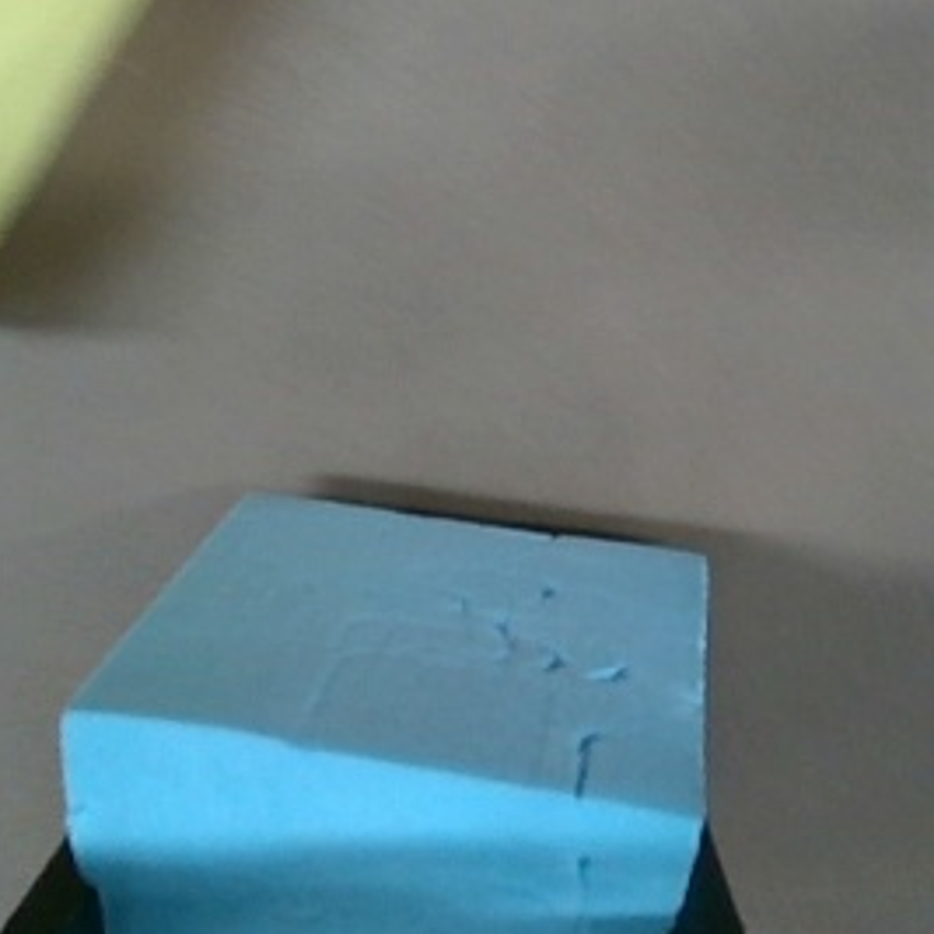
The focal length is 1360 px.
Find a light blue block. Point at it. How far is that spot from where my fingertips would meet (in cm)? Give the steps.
Where the fingertips would meet: at (391, 915), depth ≈ 16.4 cm
Light blue block: at (383, 771), depth ≈ 12.6 cm
Ahead = object depth - fingertip depth = 12.6 - 16.4 = -3.8 cm
Right of the fingertips ≈ 0.2 cm
Down from the fingertips ≈ -2.8 cm
Straight-line distance = sqrt(ahead^2 + right^2 + down^2) = sqrt((-3.8)^2 + 0.2^2 + (-2.8)^2) = 4.7 cm
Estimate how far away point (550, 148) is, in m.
0.175
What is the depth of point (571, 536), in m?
0.188
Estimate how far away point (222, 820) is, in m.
0.130
